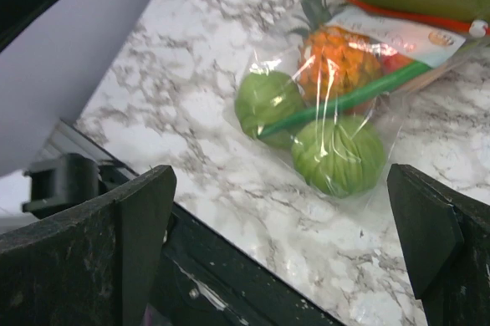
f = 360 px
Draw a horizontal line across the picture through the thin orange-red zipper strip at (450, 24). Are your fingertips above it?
No.
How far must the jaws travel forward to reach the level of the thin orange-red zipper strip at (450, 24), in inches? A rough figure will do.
Approx. 10 inches.
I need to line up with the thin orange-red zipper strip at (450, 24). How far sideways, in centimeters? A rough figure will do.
My estimate is 17 centimeters to the right.
